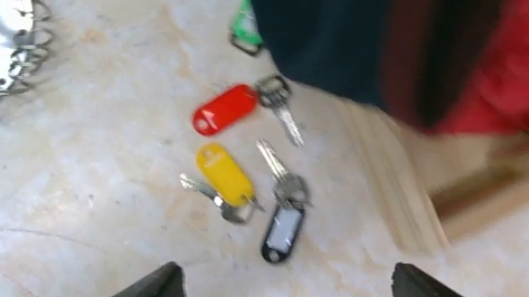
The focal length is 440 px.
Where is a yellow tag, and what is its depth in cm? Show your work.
Position in the image: (222, 171)
Opposite edges: (202, 147), (247, 202)
Apparent size = √((247 - 202)² + (202 - 147)²) = 71 px
Real size ≈ 4.9 cm
Distance from the camera = focal length · real size / apparent size = 440 · 4.9 / 71 = 30.4 cm
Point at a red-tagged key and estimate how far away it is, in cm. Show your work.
Position in the image: (237, 101)
Opposite edges: (194, 128), (254, 91)
Apparent size = √((254 - 194)² + (128 - 91)²) = 70 px
Real size ≈ 4.9 cm
Distance from the camera = focal length · real size / apparent size = 440 · 4.9 / 70 = 30.8 cm
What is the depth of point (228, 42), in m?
0.304
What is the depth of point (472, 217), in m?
0.285
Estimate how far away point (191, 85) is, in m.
0.299
